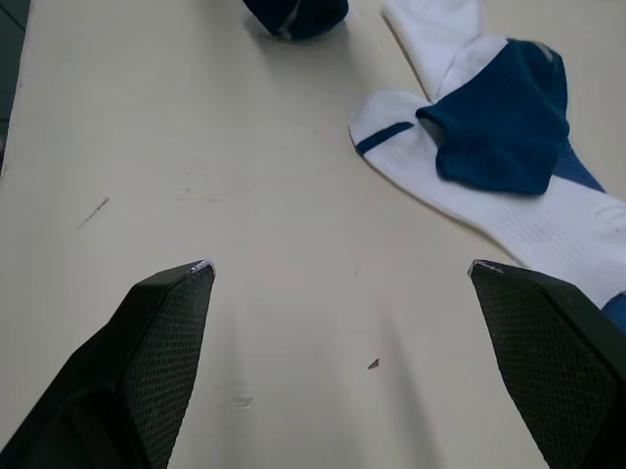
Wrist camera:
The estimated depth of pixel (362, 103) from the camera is 264 mm.
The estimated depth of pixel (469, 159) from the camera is 249 mm.
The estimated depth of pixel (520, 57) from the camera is 282 mm.
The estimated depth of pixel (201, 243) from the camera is 187 mm.
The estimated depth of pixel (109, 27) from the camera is 239 mm.
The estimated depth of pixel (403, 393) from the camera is 177 mm.
